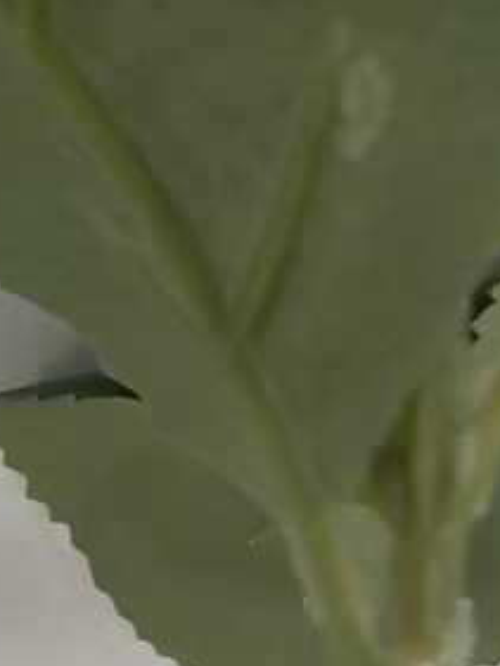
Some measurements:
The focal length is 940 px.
> Using depth, how far is the spot at pixel (129, 584) from the spot at pixel (145, 479)?
21mm.
> So which is further, the spot at pixel (411, 437) or the spot at pixel (287, 636)?
Options: the spot at pixel (411, 437) | the spot at pixel (287, 636)
the spot at pixel (287, 636)
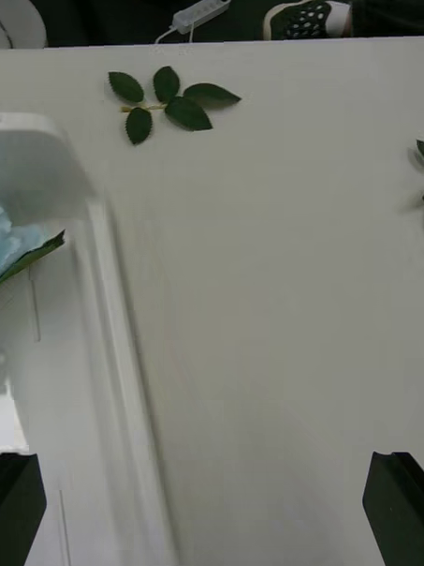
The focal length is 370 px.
> Using depth, how far is the spot at pixel (141, 211) from the spot at pixel (194, 454)?
Options: 235mm | 440mm
235mm
> So which is further, the spot at pixel (162, 508) or the spot at pixel (152, 115)?
Options: the spot at pixel (152, 115) | the spot at pixel (162, 508)
the spot at pixel (152, 115)
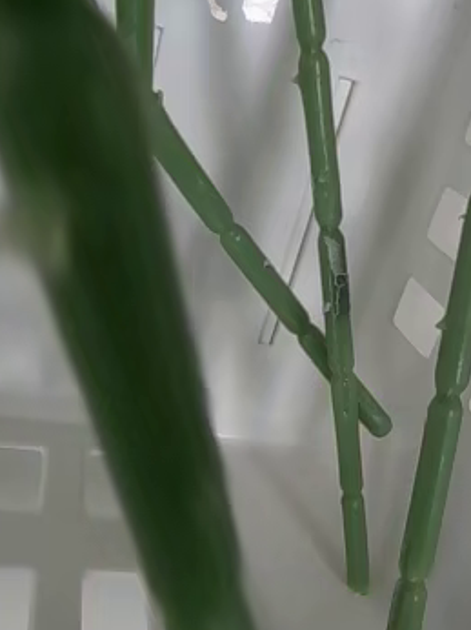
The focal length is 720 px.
> Using depth, how far is the spot at pixel (324, 226) from the spot at pixel (117, 629)?
Options: 107mm | 207mm
107mm
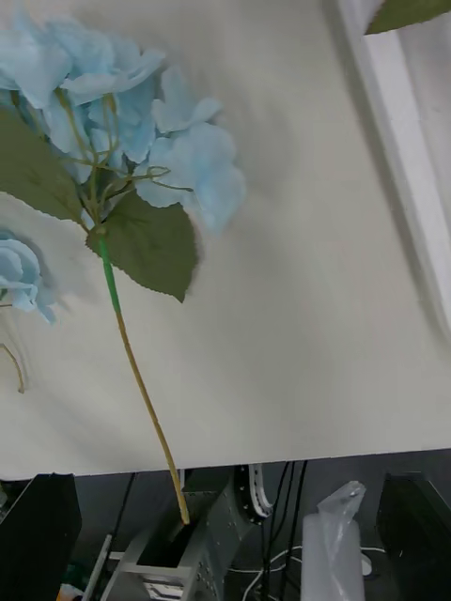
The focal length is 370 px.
> Using depth, how far is the spot at pixel (156, 239) from the blue flower located at (141, 123)?
Options: 103mm | 47mm
103mm
